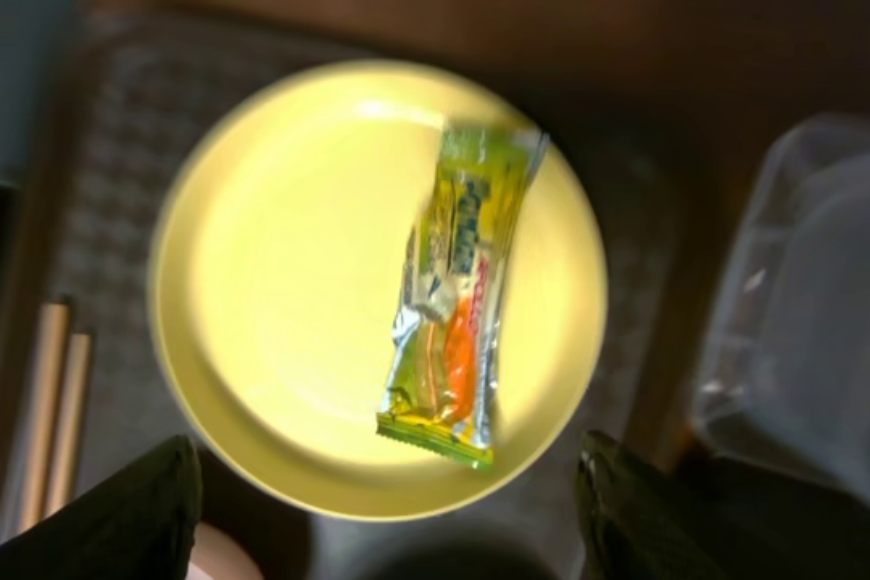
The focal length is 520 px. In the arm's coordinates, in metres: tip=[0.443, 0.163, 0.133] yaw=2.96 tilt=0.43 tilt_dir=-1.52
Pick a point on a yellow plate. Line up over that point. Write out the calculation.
Yellow plate: pixel (305, 182)
Where the gripper would land: (408, 368)
Error right in the picture ≈ -0.045 m
Error up in the picture ≈ 0.078 m
Picture right, in the arm's axes = (cos(yaw), sin(yaw)) = (cos(2.96), sin(2.96)) = (-0.984, 0.181)
Picture up, in the arm's axes = (-sin(yaw), cos(yaw)) = (-0.181, -0.984)
Move = error right × picture right + error up × picture up = -0.045 × (-0.984, 0.181) + 0.078 × (-0.181, -0.984) = (0.030, -0.085) m
New position = tip + move = (0.443, 0.163) + (0.030, -0.085) = (0.473, 0.078) m
Distance to move = √(0.030² + (-0.085)²) = 0.090 m
Lined up already (within 0.02 m)? 0.090 ≥ 0.02, so no
